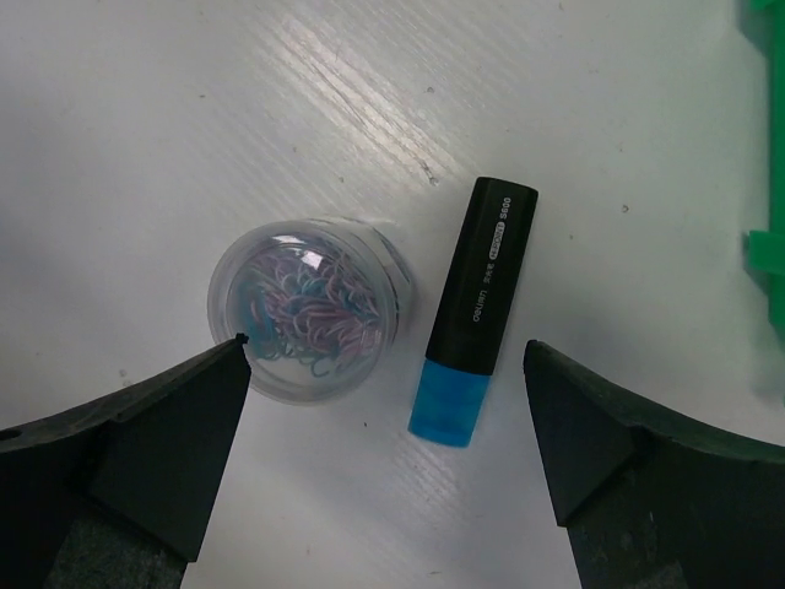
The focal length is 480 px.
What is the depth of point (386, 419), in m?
0.206
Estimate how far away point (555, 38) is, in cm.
17.6
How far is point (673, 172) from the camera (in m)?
0.181
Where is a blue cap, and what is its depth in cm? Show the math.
Location: (450, 395)
Edge pixels: (416, 397), (478, 413)
Size in the image = sqrt((478 - 416)^2 + (413 - 397)^2) = 64 px
True size: about 2.5 cm
Distance = focal length * true size / size in the image = 480 * 2.5 / 64 = 18.8 cm
